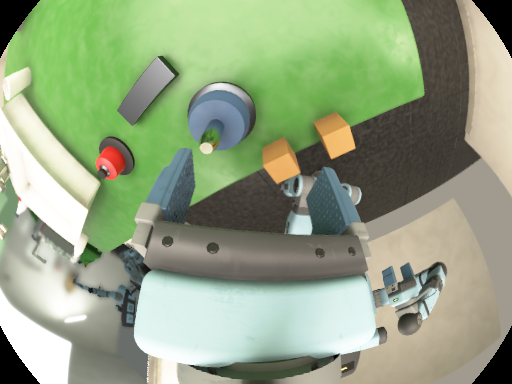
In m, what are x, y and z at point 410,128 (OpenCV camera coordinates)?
(1.412, -0.580, 1.070)

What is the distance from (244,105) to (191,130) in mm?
90

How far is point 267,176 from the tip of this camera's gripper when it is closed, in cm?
141.3

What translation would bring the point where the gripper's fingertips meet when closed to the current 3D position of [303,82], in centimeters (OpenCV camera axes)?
(7.7, -16.7, 10.8)

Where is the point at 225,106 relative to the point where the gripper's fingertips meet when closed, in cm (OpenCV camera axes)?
(-4.3, -10.7, 9.0)

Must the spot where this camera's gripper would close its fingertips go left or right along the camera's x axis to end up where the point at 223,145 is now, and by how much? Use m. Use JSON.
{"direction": "left", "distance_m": 0.052}

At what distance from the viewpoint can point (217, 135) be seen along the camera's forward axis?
0.689ft

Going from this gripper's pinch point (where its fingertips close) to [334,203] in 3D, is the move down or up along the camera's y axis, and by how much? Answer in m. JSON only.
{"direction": "down", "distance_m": 0.019}

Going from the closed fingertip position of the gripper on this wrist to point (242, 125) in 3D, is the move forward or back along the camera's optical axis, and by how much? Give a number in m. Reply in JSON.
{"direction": "forward", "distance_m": 0.112}

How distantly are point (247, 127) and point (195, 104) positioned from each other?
0.088 metres

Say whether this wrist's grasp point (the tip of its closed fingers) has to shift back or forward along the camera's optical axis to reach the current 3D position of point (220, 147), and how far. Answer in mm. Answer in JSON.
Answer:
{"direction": "forward", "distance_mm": 139}

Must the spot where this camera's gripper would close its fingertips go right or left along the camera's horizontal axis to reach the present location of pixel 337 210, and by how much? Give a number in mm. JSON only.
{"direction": "right", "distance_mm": 50}

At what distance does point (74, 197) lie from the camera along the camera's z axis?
292mm

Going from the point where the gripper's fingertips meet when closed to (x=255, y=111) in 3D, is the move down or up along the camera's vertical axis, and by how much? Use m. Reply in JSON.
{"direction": "up", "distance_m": 0.121}

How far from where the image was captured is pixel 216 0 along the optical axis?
0.448 ft

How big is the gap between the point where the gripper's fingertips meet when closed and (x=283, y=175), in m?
0.184

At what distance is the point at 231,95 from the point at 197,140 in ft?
0.292

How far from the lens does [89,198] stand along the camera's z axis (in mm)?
338

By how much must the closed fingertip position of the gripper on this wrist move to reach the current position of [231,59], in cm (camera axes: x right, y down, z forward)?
(-3.8, -19.3, 8.2)

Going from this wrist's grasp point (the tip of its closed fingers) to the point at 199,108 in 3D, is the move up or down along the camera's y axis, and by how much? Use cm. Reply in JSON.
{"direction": "up", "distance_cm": 10.8}
